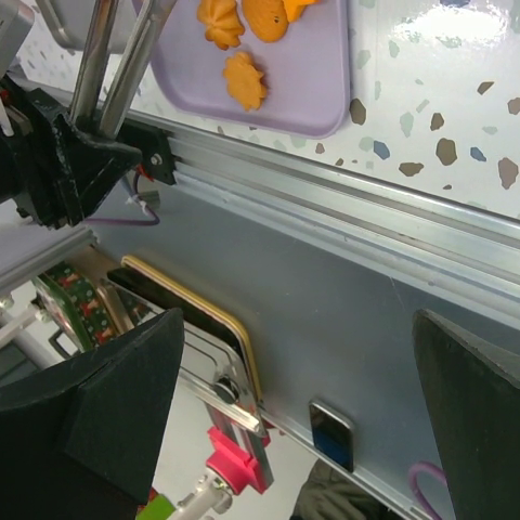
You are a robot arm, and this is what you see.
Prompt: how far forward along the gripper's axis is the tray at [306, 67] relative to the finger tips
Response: 23 centimeters.

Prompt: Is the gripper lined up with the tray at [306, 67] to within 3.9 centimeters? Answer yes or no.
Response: Yes.

